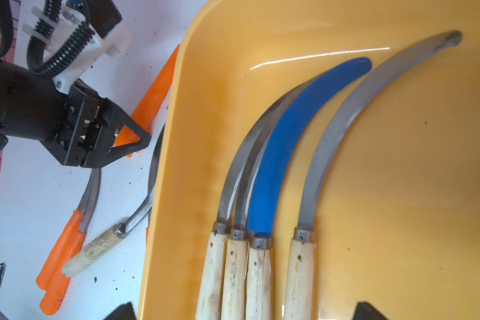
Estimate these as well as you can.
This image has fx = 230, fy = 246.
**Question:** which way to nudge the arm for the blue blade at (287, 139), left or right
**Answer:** Right

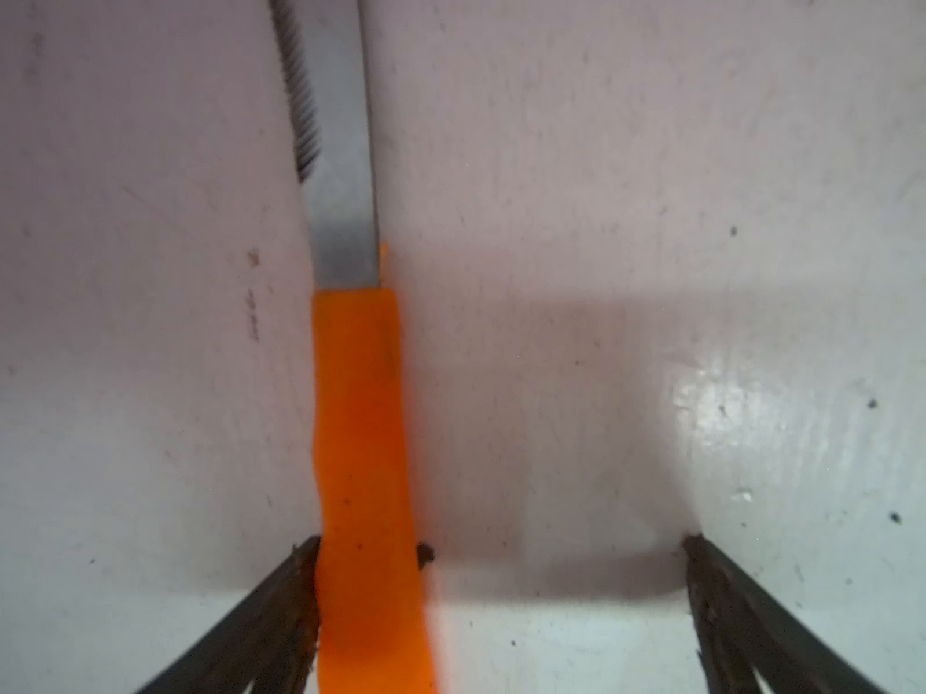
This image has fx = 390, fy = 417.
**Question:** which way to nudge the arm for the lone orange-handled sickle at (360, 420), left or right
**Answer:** Left

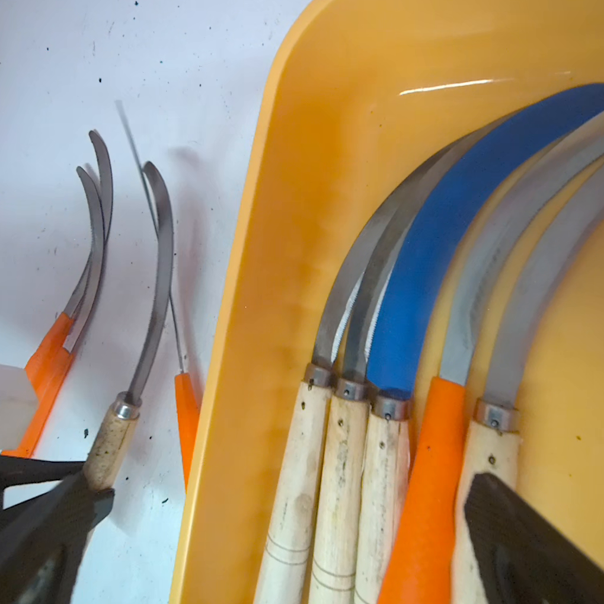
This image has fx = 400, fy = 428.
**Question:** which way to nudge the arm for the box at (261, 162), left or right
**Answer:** Left

